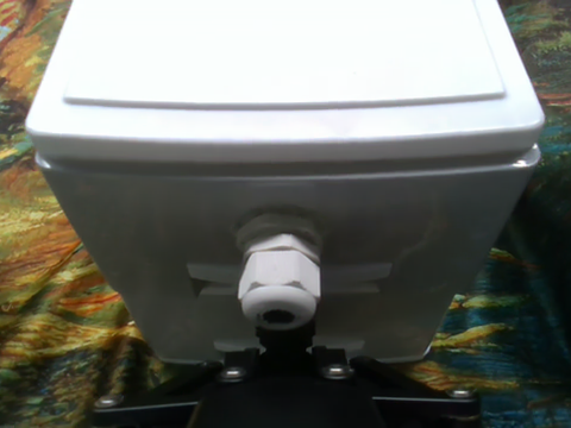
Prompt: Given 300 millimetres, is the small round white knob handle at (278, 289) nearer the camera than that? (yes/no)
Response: yes

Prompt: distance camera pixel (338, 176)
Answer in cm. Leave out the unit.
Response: 18

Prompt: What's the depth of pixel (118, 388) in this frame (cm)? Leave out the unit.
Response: 33

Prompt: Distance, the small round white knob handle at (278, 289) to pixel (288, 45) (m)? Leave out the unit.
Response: 0.09

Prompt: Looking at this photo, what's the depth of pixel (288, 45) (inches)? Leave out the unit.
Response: 7

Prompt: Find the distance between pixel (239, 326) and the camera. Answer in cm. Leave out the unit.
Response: 29

